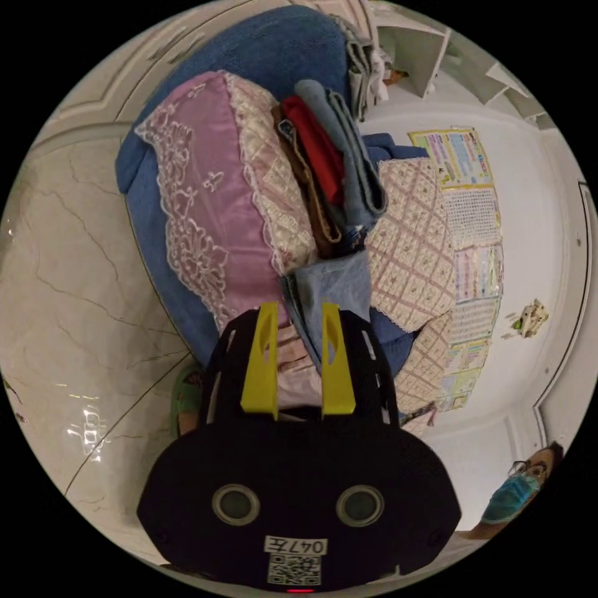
### Depth-wise, which is further back, the surface at (389, 315) or the surface at (197, 238)?
A) the surface at (197, 238)
B) the surface at (389, 315)
B)

### is the camera less than 2000 millimeters away from the surface at (412, 275)
A) Yes
B) No
A)

### What depth does the camera see the surface at (455, 303) at?
A) 778 millimeters
B) 1386 millimeters
B)

### What is the Euclidean distance between the surface at (181, 241) and the surface at (162, 403)?
A) 914 millimeters
B) 478 millimeters
A)

